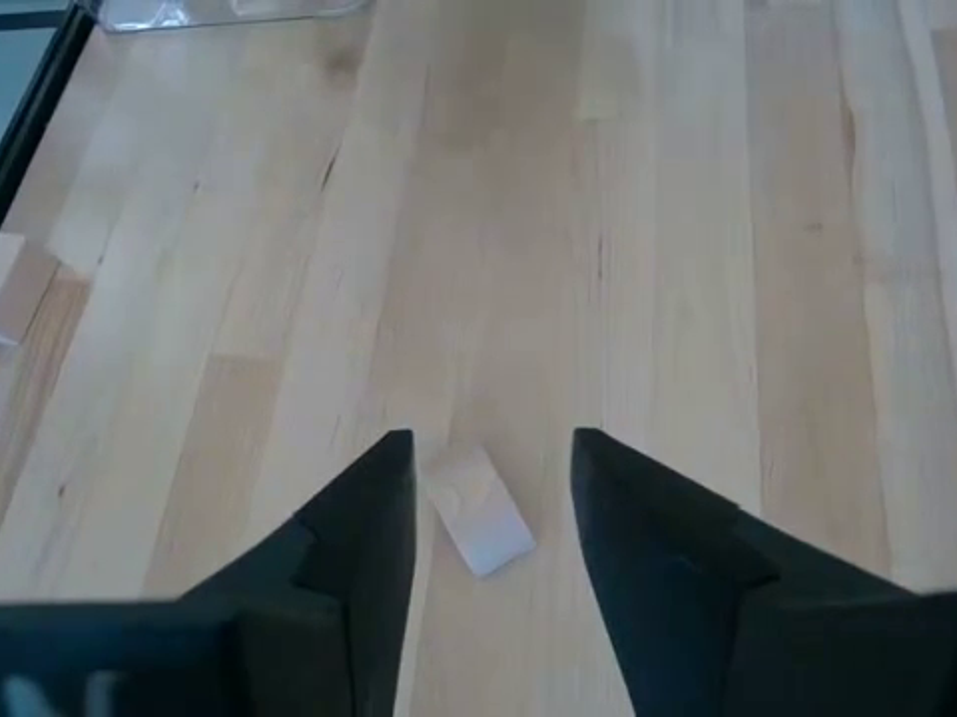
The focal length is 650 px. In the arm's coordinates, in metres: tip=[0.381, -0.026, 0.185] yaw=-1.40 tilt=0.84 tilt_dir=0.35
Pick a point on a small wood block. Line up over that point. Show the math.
Small wood block: at (475, 510)
Going straight down, the gripper lands at: (550, 596)
Offset right in the image ≈ -0.029 m
Offset up in the image ≈ 0.032 m
Image right, in the arm's axes = (cos(yaw), sin(yaw)) = (cos(-1.40), sin(-1.40)) = (0.170, -0.985)
Image up, in the arm's axes = (-sin(yaw), cos(yaw)) = (0.985, 0.170)
Move = offset right · image right + offset up · image up = -0.029 · (0.170, -0.985) + 0.032 · (0.985, 0.170) = (0.027, 0.034) m
Target = tip + move = (0.381, -0.026) + (0.027, 0.034) = (0.408, 0.008) m
Length of the move = √(0.027² + 0.034²) = 0.043 m
Lined up before moving (within 0.02 m)? 0.043 ≥ 0.02, so no
